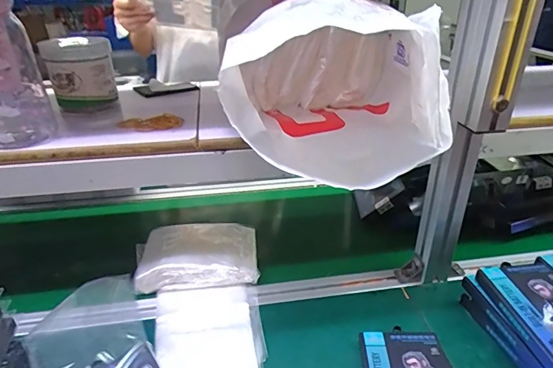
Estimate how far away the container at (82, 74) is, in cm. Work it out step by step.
Opposite edges: (37, 43), (117, 99)
True size ≈ 13.5 cm
Apparent size = √((117 − 37)² + (99 − 43)²) = 98 px
Focal length ≈ 410 px
Distance from the camera = focal length × true size / apparent size = 410 × 13.5 / 98 = 56.5 cm
